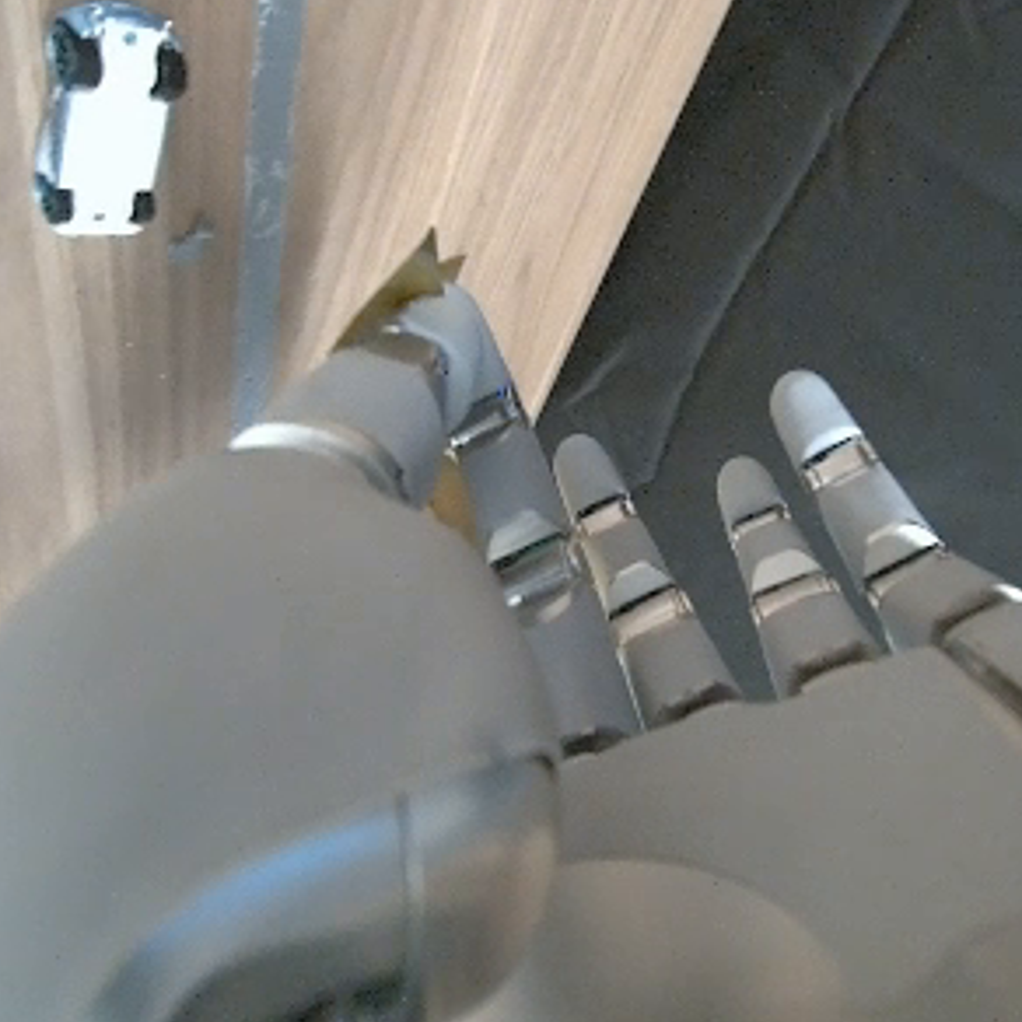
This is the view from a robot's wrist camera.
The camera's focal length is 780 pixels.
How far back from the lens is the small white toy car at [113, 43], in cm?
Approx. 21.8 cm
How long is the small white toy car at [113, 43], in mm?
Approx. 68 mm
